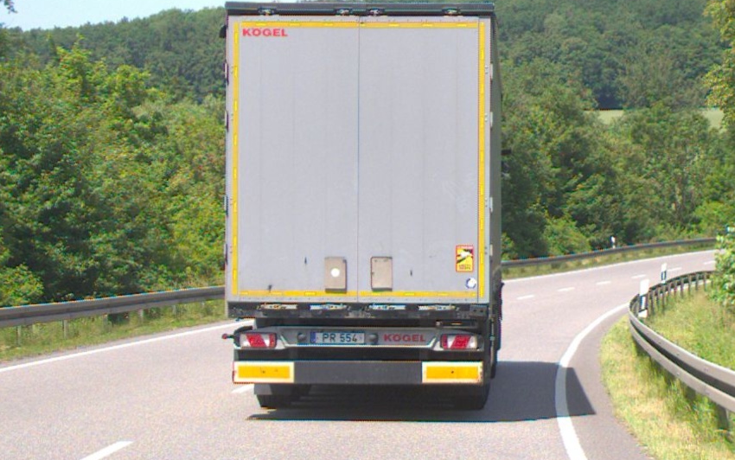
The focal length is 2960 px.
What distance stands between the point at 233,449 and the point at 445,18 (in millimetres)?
5205

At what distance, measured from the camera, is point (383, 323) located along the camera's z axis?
3068 centimetres

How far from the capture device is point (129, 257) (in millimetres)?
62920

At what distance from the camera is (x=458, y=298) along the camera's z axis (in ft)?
89.1

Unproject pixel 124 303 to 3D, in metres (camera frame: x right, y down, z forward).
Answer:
(-4.44, 1.34, 54.13)

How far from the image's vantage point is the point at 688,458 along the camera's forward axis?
22473mm

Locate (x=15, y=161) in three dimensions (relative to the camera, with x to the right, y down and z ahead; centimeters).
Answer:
(-703, -136, 5920)

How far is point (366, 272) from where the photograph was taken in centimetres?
2716

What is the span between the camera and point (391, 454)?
77.7 ft

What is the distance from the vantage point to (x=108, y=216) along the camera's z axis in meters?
63.3

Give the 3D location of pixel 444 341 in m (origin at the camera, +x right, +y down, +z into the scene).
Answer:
(0.71, 1.02, 27.39)

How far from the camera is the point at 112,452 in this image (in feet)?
77.2

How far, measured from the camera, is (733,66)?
73.7m

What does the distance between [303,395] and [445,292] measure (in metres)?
3.01
